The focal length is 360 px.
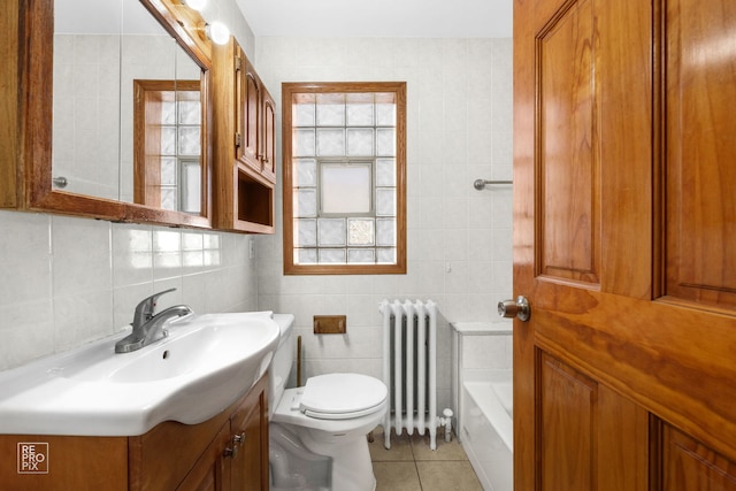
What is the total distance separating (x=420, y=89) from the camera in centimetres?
223

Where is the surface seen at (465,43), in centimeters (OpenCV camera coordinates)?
(61, -127, 223)

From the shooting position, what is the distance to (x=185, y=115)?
1.27 meters

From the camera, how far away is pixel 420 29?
2150 millimetres

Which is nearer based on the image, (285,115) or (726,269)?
(726,269)

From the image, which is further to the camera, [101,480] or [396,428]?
[396,428]

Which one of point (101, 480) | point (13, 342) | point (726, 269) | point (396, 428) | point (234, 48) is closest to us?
point (726, 269)

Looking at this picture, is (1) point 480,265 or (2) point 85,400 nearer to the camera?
(2) point 85,400

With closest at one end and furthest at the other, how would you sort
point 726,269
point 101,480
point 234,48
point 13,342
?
point 726,269
point 101,480
point 13,342
point 234,48

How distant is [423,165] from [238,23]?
1.30 meters

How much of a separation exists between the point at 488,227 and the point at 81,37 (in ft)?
6.74

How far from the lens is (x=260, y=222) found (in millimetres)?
2008

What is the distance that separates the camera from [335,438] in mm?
1537

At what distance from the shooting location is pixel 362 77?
7.30 feet

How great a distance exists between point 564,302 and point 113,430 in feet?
2.74

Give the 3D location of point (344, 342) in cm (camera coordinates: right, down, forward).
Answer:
(-15, 60, 222)

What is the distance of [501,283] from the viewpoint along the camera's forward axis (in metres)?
2.25

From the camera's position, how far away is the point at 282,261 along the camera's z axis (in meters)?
2.22

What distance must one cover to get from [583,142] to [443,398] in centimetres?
196

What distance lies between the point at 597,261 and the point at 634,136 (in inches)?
8.6

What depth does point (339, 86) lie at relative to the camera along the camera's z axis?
2.23 metres

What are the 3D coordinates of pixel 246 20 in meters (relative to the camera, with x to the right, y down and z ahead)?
(-0.70, -1.30, 2.05)

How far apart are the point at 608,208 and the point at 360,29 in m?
2.04
